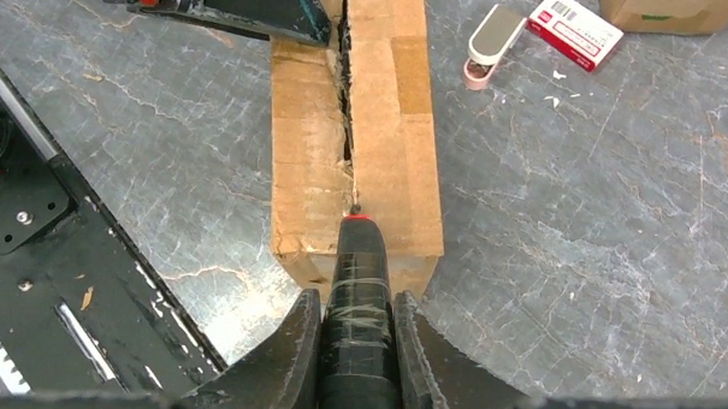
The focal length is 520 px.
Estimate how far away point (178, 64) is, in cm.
44.5
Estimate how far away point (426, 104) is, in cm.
24.5
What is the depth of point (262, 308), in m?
0.390
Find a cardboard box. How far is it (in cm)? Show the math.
Pixel: (378, 175)
Endpoints: (272, 125), (432, 125)
Apparent size = 432 - 272 = 160 px
True size ~ 7.5 cm
Depth = focal length * true size / apparent size = 520 * 7.5 / 160 = 24.4 cm
